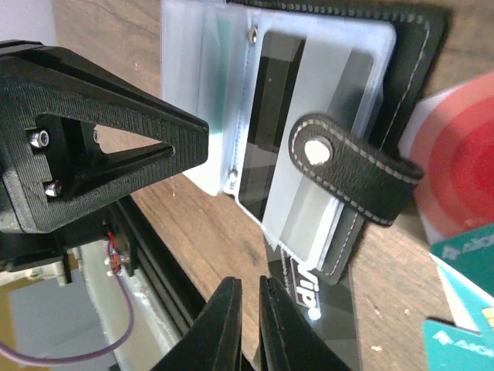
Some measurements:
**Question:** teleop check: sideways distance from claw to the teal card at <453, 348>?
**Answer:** Should be 0.067 metres right.

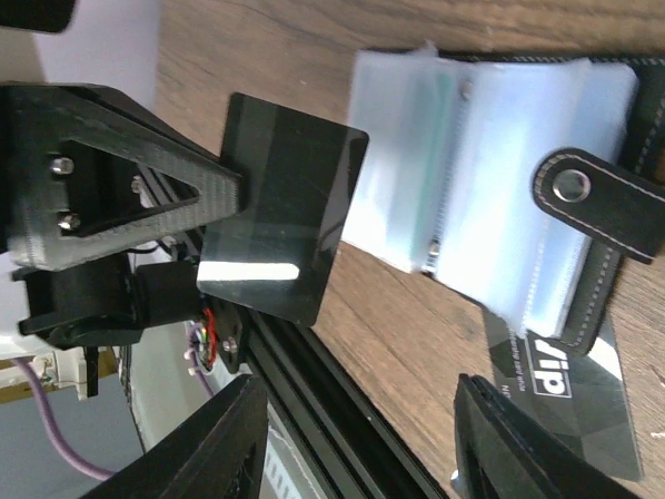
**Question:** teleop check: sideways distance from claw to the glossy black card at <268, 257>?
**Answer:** Should be 0.037 metres left.

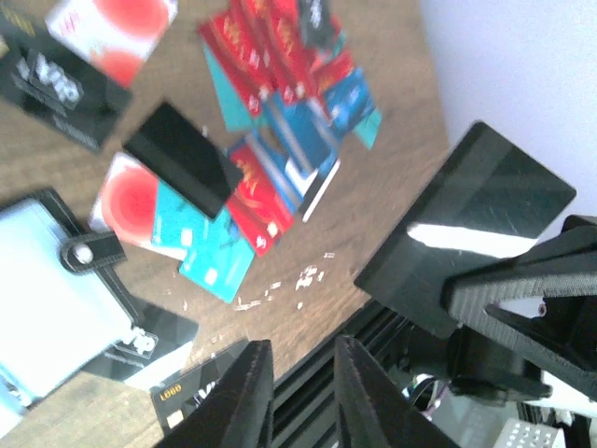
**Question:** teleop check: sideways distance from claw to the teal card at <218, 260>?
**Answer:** Should be 0.068 metres left.

